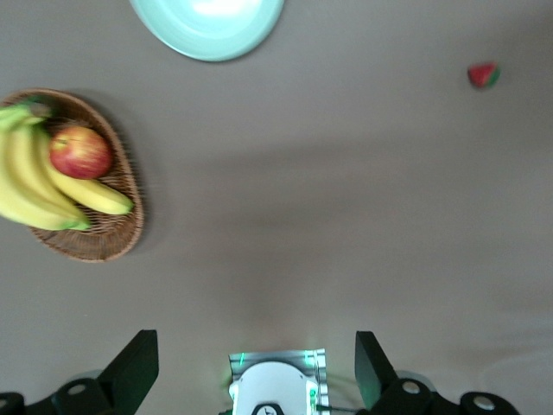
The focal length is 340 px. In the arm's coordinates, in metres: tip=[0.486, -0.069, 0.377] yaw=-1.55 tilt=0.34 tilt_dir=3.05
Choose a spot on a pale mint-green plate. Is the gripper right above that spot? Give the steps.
Pale mint-green plate: pixel (212, 30)
Where the gripper would land: (281, 147)
Gap right in the picture ≈ -0.090 m
Gap up in the picture ≈ 0.161 m
Picture right, in the arm's axes = (cos(yaw), sin(yaw)) = (cos(-1.55), sin(-1.55)) = (0.021, -1.000)
Picture up, in the arm's axes = (-sin(yaw), cos(yaw)) = (1.000, 0.021)
Move = gap right × picture right + gap up × picture up = -0.090 × (0.021, -1.000) + 0.161 × (1.000, 0.021) = (0.159, 0.093) m
Target = tip + move = (0.486, -0.069) + (0.159, 0.093) = (0.645, 0.024) m
Distance to move = √(0.159² + 0.093²) = 0.184 m
Lined up (within 0.02 m)? 0.184 ≥ 0.02, so no
